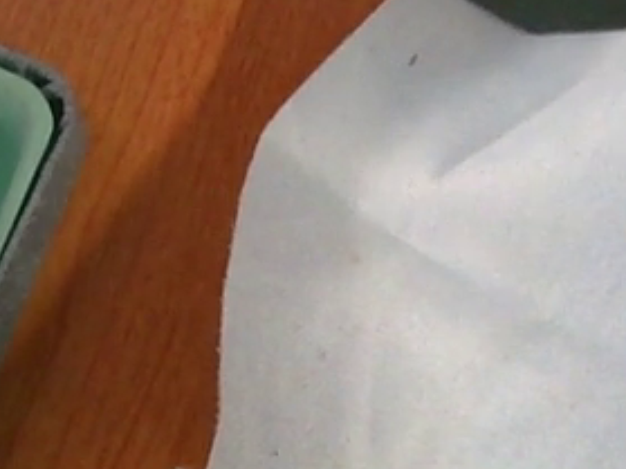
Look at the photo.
Depth of the point at [173, 153] from the viewer in cm? Roughly is fine. Digits only.
14
Next, the distance between the point at [173, 153] and the point at [523, 409]. Report lengths in cm. Roughly is fine. Digits only.
7
What's the 3D distance the point at [61, 456] to the point at [445, 232] in cm? Roughly is fine. Digits only.
7
distance camera the point at [575, 205]
Report lengths in cm. Roughly is fine. Digits only.
14
Estimate depth: the point at [93, 443]. Report lengths in cm. Roughly is fine. Digits only.
14
Find the real distance, not the image one, between the point at [93, 443] and the point at [575, 205]. Report lengths in cm. Roughly is fine. Digits only.
8
Distance of the point at [61, 456] from the lens in cm? Roughly is fine. Digits only.
14
